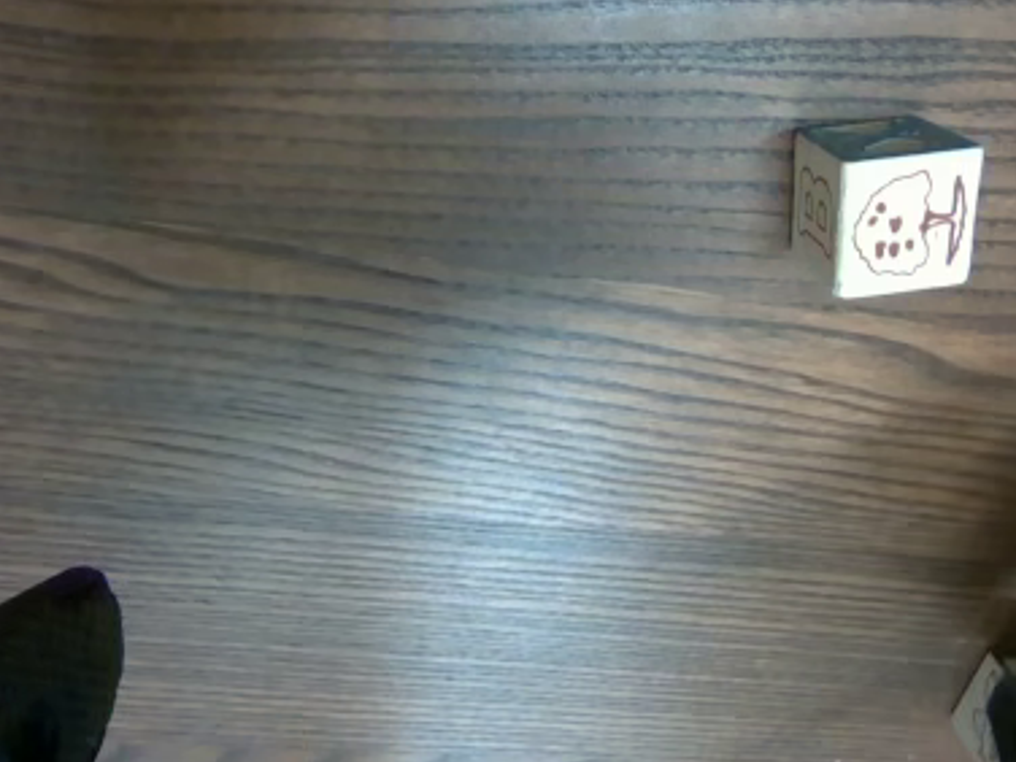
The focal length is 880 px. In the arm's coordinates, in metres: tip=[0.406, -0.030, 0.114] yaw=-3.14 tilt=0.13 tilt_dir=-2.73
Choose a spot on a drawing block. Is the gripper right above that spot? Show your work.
Drawing block: at (890, 171)
Going straight down, the gripper lands at: (503, 251)
Gap right in the picture ≈ 0.076 m
Gap up in the picture ≈ 0.025 m
Picture right, in the arm's axes = (cos(yaw), sin(yaw)) = (cos(-3.14), sin(-3.14)) = (-1.000, -0.002)
Picture up, in the arm's axes = (-sin(yaw), cos(yaw)) = (0.002, -1.000)
Move = gap right × picture right + gap up × picture up = 0.076 × (-1.000, -0.002) + 0.025 × (0.002, -1.000) = (-0.076, -0.025) m
Goal = tip + move = (0.406, -0.030) + (-0.076, -0.025) = (0.330, -0.055) m
Length of the move = √((-0.076)² + (-0.025)²) = 0.080 m
Lined up (within 0.02 m)? 0.080 ≥ 0.02, so no
